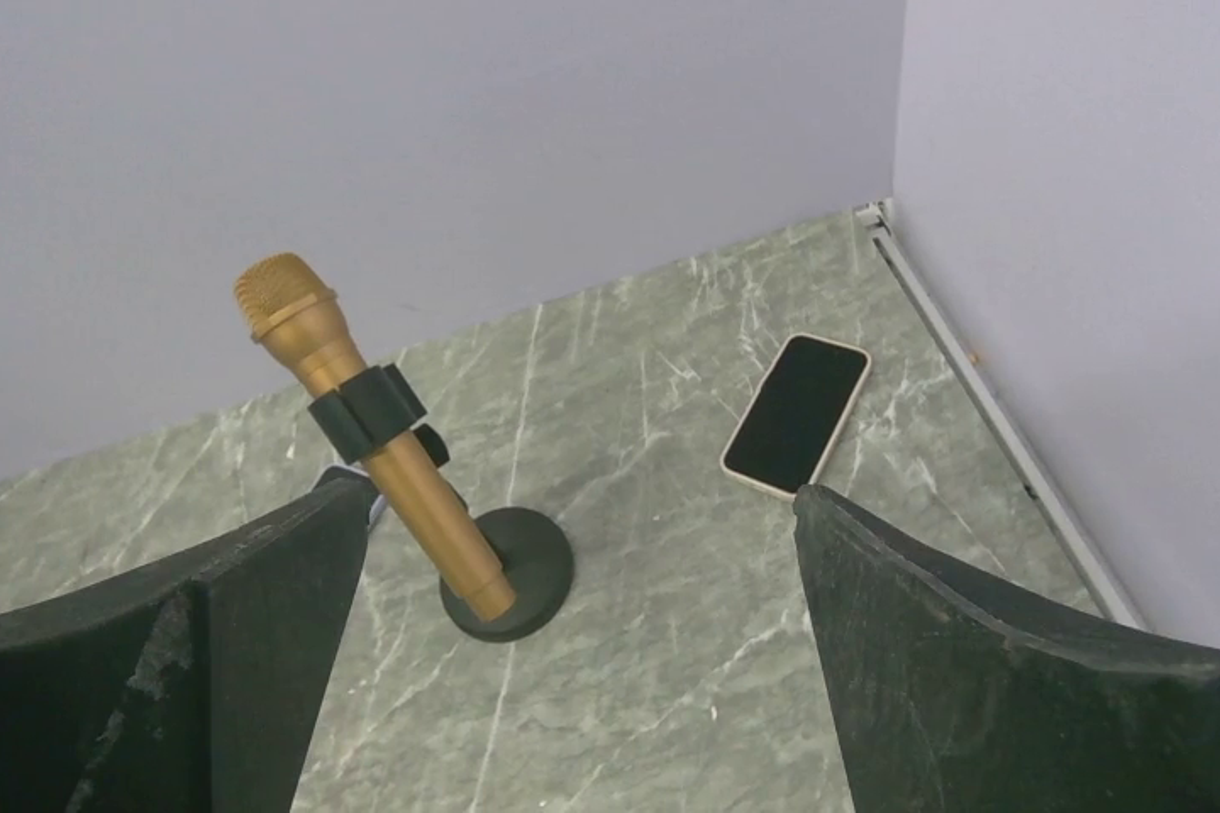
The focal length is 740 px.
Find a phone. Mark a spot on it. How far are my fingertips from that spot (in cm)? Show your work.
Where the fingertips would meet: at (576, 495), depth ≈ 14.9 cm
Phone: at (783, 439), depth ≈ 59.0 cm
Forward = object depth - fingertip depth = 59.0 - 14.9 = 44.1 cm
Right of the fingertips ≈ 14.9 cm
Down from the fingertips ≈ 1.0 cm
Total distance = sqrt(forward^2 + right^2 + down^2) = sqrt(44.1^2 + 14.9^2 + 1.0^2) = 46.6 cm
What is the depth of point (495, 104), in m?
0.588
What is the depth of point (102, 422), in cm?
78.3
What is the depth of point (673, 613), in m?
0.542
